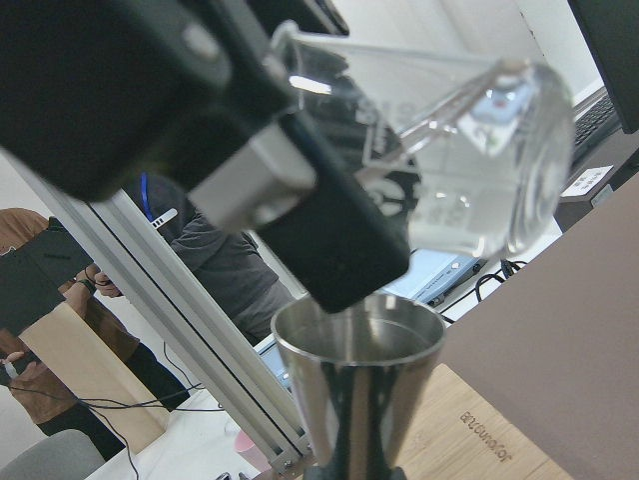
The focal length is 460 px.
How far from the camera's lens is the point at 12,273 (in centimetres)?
100.9

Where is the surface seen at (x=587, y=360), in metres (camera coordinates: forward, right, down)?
(0.412, 0.238, 0.105)

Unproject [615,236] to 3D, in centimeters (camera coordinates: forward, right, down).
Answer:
(53.3, 34.0, -0.7)

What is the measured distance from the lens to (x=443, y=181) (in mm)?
117

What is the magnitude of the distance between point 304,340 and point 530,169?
0.253 feet

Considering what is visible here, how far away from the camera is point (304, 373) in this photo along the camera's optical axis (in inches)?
4.38

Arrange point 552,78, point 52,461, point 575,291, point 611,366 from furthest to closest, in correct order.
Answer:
1. point 52,461
2. point 575,291
3. point 611,366
4. point 552,78

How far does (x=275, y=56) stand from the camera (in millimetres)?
88

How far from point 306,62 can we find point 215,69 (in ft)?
0.158

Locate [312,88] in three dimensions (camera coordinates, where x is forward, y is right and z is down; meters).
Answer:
(0.112, -0.002, -0.037)

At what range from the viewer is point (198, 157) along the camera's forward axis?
0.248 feet

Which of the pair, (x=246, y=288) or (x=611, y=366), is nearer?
(x=611, y=366)

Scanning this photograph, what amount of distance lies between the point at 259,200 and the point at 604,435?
37.6cm

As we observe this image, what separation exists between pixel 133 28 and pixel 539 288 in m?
0.561

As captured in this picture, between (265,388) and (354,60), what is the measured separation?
0.454 metres

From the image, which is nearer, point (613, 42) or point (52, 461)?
point (613, 42)

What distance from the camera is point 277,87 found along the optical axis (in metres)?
0.081

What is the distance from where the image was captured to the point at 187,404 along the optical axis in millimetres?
1199

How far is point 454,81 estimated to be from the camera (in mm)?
114

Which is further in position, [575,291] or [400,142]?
[575,291]

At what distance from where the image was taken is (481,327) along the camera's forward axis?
1.785ft

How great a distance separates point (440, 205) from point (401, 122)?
0.023 m

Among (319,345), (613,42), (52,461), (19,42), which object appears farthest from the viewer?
(52,461)
